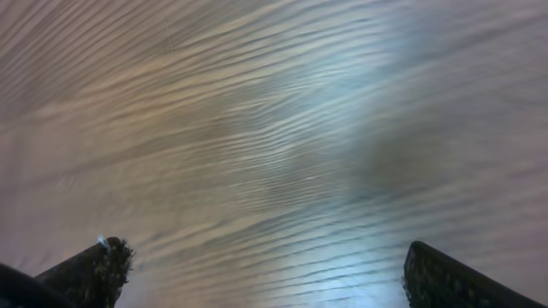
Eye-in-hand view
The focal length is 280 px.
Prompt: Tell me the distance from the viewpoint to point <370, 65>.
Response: 20.3 cm

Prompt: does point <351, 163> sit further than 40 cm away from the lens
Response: no

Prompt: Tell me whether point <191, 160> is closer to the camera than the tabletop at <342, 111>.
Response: no

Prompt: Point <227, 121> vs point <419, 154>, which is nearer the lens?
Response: point <419, 154>

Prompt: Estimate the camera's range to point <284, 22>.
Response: 21.6 cm

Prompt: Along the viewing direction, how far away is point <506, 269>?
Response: 19.7 cm

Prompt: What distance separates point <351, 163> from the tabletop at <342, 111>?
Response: 4.1 cm

